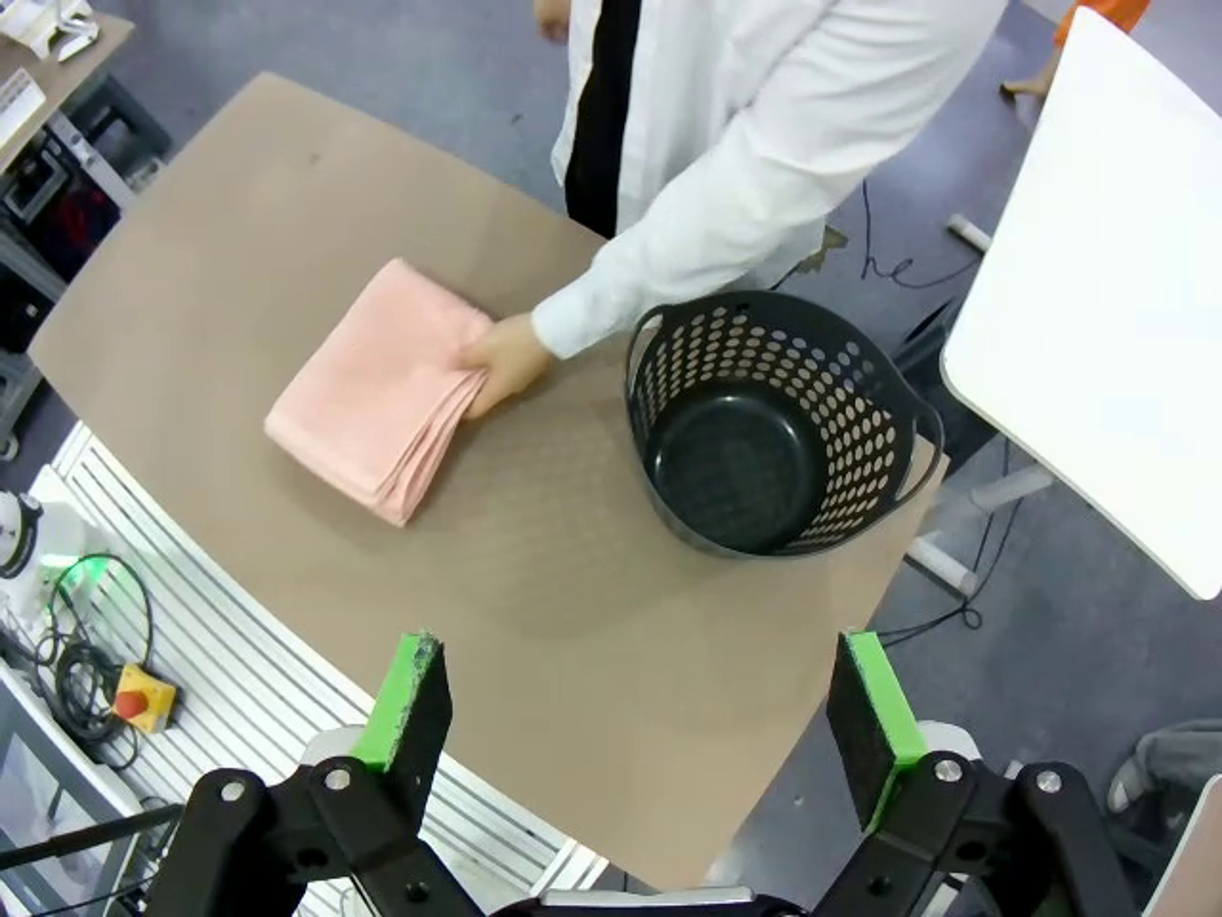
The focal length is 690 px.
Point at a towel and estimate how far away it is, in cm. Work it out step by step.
Pixel: (377, 392)
Edge pixels: (328, 482), (451, 292)
Size in the image = sqrt((451 - 328)^2 + (482 - 292)^2) = 226 px
Real size ≈ 25.0 cm
Distance from the camera = focal length * real size / size in the image = 690 * 25.0 / 226 = 76.3 cm
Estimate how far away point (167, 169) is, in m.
0.863
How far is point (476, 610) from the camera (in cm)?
71.8
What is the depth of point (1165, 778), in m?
1.307
